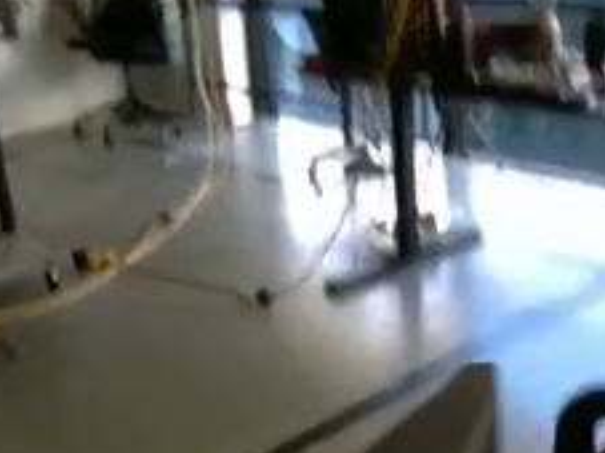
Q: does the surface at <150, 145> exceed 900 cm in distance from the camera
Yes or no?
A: no
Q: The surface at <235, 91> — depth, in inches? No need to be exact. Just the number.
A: 193
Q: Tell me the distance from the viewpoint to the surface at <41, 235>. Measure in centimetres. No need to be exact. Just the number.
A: 370
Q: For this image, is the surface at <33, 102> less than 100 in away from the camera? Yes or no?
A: no
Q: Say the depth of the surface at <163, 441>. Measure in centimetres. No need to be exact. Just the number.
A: 226
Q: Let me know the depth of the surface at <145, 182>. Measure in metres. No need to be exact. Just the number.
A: 4.33
